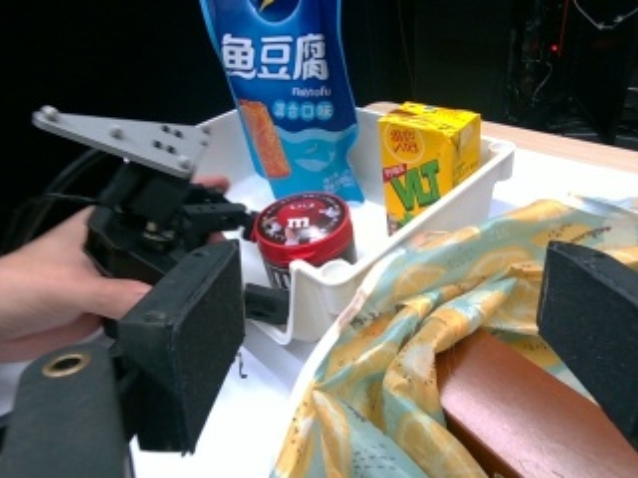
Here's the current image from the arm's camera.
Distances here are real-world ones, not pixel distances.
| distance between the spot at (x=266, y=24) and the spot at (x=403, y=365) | 30.9 cm |
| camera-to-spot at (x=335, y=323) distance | 22.8 cm |
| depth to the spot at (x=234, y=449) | 24.7 cm |
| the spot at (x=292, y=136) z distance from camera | 39.4 cm |
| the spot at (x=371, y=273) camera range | 23.3 cm |
